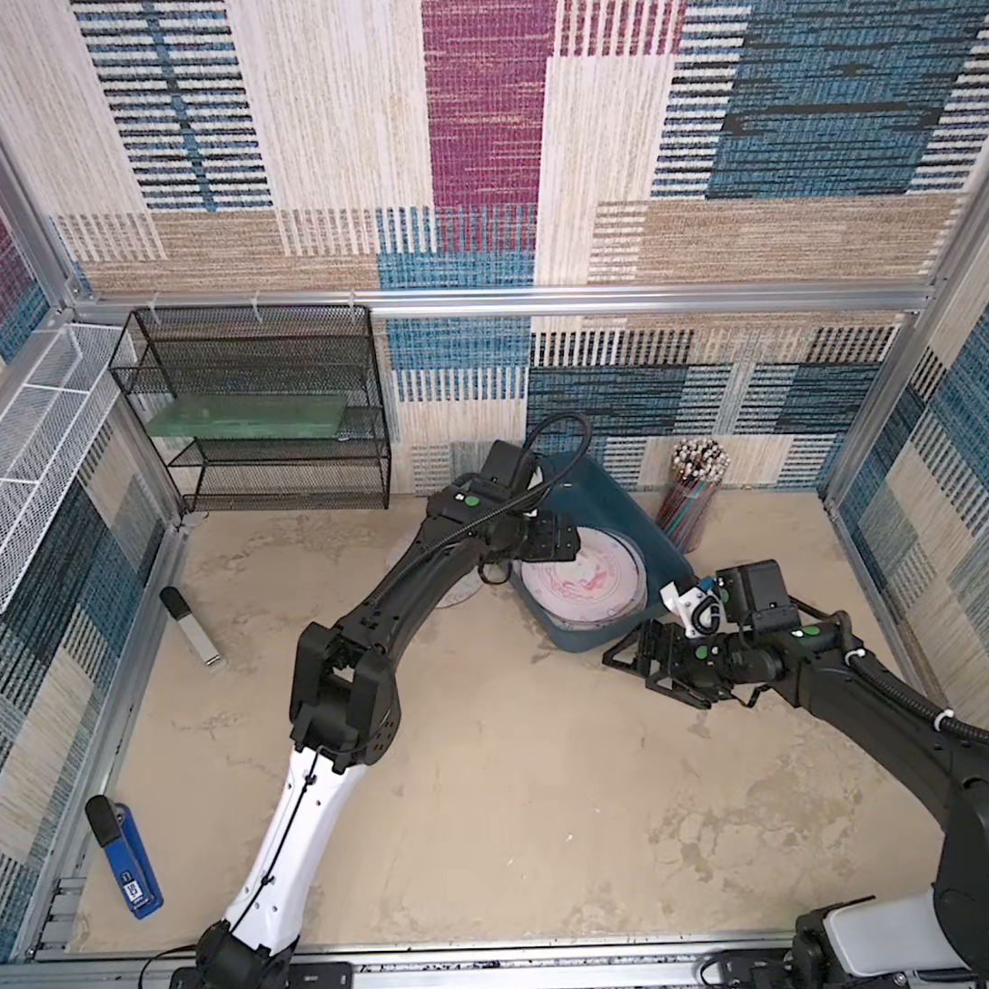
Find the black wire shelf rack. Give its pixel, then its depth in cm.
(230, 398), 110.2 cm
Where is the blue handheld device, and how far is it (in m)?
(113, 822), 0.837 m
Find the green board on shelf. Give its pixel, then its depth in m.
(192, 417), 0.997 m
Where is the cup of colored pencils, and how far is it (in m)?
(699, 463), 1.024 m
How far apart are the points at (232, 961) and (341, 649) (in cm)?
31.1
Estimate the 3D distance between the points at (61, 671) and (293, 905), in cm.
50.7
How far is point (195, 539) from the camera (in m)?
1.21
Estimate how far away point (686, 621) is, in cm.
80.2
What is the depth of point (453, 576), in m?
0.72
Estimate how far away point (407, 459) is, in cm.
120.6
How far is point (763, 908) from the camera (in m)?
0.81
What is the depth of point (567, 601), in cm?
103.8
